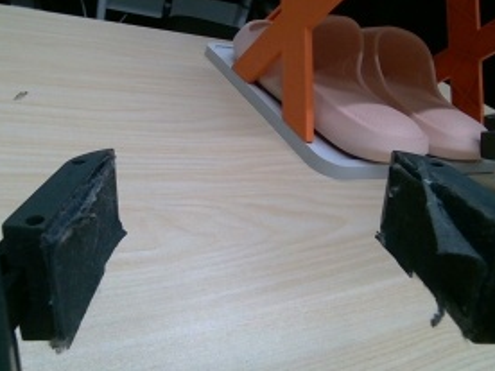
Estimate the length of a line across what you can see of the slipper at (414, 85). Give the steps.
Real span ≈ 15.8 cm
Opposite edges: (363, 29), (479, 156)
Span in pixels = √((479 − 363)² + (156 − 29)²) = 172 px
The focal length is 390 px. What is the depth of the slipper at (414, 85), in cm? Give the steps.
Depth = focal length × real span ÷ span in pixels = 390 × 15.8 ÷ 172 = 35.8 cm
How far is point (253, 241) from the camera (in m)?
0.21
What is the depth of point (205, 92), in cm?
36.9
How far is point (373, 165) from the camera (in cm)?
30.1
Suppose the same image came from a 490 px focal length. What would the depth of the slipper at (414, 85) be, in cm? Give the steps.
Depth = focal length × real span ÷ span in pixels = 490 × 15.8 ÷ 172 = 45.0 cm
